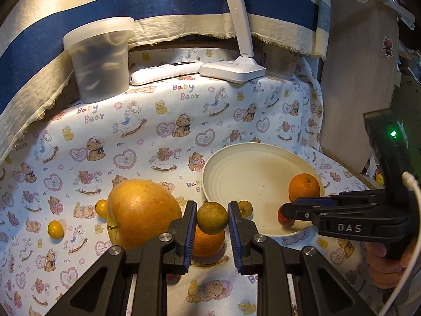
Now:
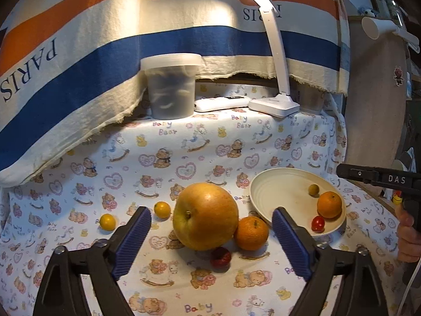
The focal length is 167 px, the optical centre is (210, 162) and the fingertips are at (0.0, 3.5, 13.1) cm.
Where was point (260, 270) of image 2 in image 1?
[217, 280]
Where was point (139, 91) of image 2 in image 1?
[62, 76]
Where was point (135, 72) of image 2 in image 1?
[56, 55]
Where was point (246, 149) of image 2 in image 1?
[197, 124]
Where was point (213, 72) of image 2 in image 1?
[153, 36]
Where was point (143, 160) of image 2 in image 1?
[75, 155]
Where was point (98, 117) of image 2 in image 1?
[18, 119]
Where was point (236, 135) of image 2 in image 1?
[181, 109]
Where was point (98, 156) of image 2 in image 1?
[32, 159]
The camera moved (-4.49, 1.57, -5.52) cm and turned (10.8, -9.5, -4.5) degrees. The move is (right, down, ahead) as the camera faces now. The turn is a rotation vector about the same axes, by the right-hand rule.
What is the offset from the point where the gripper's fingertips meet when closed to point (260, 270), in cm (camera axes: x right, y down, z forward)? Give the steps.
In image 1: (217, 280)
Lens distortion: large, but it has little effect on this depth
Without the rotation = (217, 280) rotated by (-10.8, 9.5, 4.5) degrees = (236, 340)
Parallax in y = 340 − 270 = 70 px
Pixels from centre = 340 − 162 = 178 px
Depth = (focal length × move down − pixels from centre × move ahead) ÷ parallax = (167 × 1.57 − 178 × (-5.52)) ÷ 70 = (262.19 − (-982.56)) ÷ 70 = 1244.75 ÷ 70 = 17.8 cm
Right of the camera ≈ 6.6 cm
Down from the camera ≈ 14.1 cm
Offset = (right, down, depth) − fingertips = (6.6, 14.1, 17.8) − (0.0, 3.5, 13.1) = (6.6, 10.6, 4.7) cm
Would the fingertips close on that exact spot? no
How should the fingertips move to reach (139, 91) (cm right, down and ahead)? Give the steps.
In image 1: (62, 76)
Lens distortion: too large to triangulate
Depth ≈ 23.7 cm
Right of the camera ≈ -11.5 cm
Down from the camera ≈ -11.5 cm
Offset = (right, down, depth) − fingertips = (-11.5, -11.5, 23.7) − (0.0, 3.5, 13.1) = (-11.5, -15.0, 10.6) cm
Would the fingertips close on that exact spot? no
